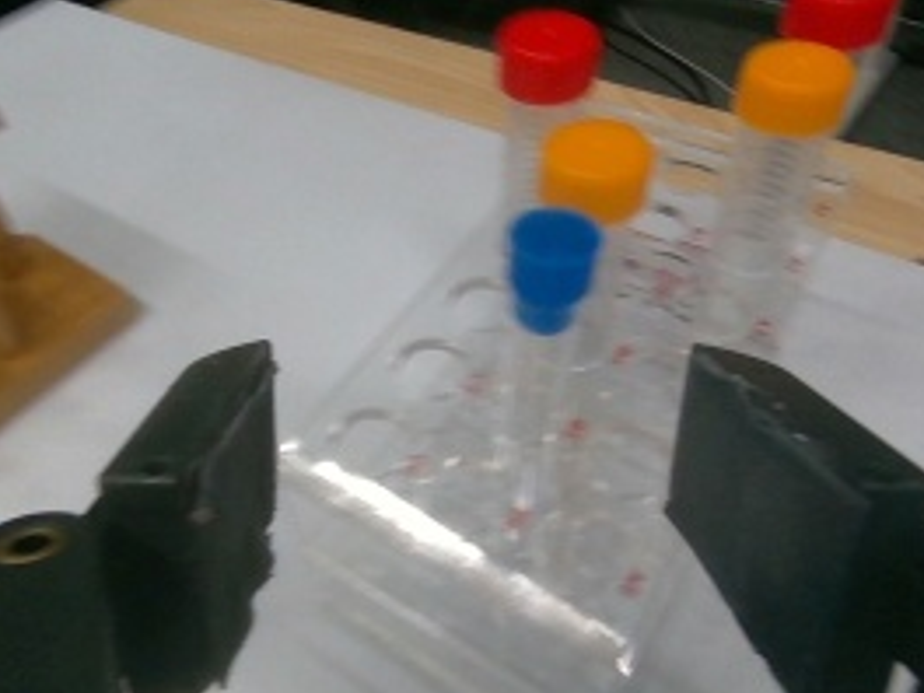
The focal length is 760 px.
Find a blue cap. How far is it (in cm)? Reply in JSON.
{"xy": [554, 232], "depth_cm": 13.2}
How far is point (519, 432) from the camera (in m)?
0.163
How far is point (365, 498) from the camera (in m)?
0.154
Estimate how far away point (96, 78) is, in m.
0.431
